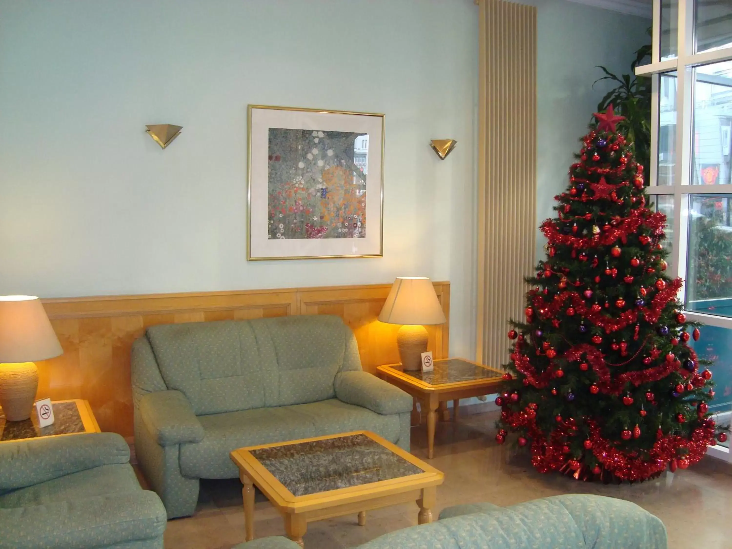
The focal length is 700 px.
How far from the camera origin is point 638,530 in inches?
62.9

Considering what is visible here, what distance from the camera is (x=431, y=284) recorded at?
4617 millimetres

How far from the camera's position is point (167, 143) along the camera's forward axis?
4047 millimetres

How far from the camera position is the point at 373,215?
15.5 feet

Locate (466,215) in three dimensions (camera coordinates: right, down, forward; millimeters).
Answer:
(732, -428, 5086)

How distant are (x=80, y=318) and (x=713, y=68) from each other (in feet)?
12.7

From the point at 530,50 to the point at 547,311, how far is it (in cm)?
225

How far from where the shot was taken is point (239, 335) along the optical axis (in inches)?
161

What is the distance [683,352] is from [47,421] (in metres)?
3.30

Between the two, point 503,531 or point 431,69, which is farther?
point 431,69

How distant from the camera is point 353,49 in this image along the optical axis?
4586mm

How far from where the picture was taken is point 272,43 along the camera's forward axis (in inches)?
170

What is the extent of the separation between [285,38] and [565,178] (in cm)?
245

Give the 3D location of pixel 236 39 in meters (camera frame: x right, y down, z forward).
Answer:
(-0.78, -1.42, 4.22)

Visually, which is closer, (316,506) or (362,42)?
(316,506)

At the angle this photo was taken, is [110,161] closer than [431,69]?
Yes

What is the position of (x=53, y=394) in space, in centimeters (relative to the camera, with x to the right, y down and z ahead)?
(-173, 67, 387)

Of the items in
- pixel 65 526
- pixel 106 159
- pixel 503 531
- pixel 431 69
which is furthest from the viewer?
pixel 431 69

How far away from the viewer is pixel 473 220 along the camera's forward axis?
511 centimetres

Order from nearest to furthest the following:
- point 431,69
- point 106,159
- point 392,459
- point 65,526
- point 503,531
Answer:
point 503,531 < point 65,526 < point 392,459 < point 106,159 < point 431,69

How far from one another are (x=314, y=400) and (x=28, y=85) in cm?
235

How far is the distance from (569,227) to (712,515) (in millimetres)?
1622

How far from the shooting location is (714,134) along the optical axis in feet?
13.3
